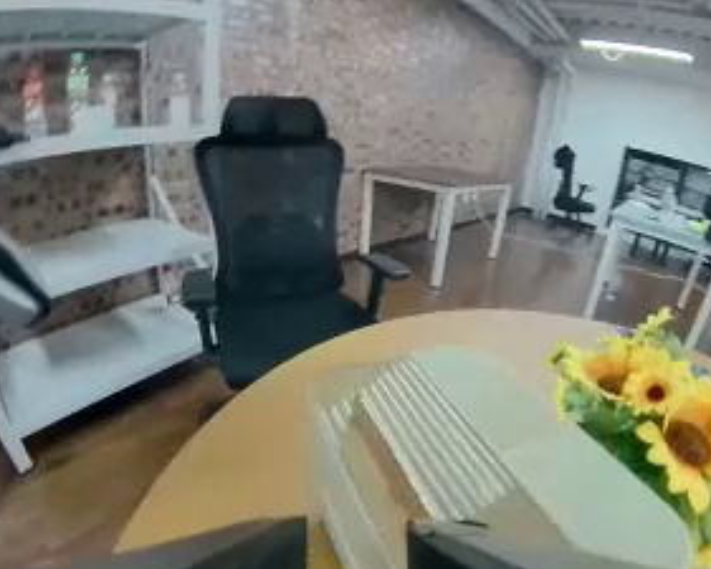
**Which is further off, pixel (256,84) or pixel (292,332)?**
Pixel (256,84)

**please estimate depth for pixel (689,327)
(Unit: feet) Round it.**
8 feet

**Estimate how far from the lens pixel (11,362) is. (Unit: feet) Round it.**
4 feet

